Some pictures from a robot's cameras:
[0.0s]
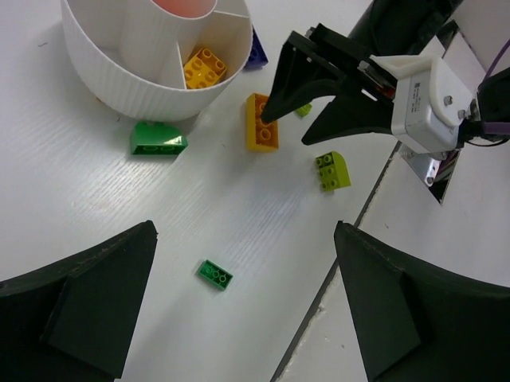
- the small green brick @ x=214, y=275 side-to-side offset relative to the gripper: 3.6 centimeters to the left.
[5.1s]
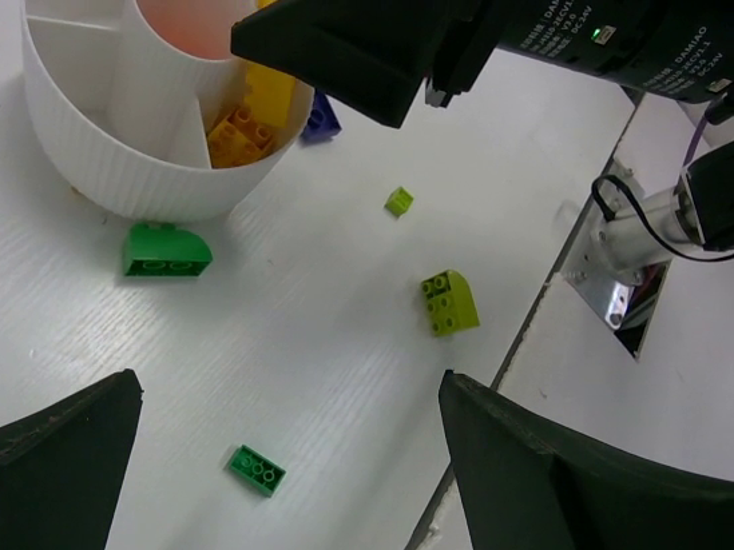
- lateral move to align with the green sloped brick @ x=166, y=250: 7.6 centimeters to the left.
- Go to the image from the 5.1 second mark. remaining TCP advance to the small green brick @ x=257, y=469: 5.5 centimeters.
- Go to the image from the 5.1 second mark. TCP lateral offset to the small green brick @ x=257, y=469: 2.6 centimeters to the left.
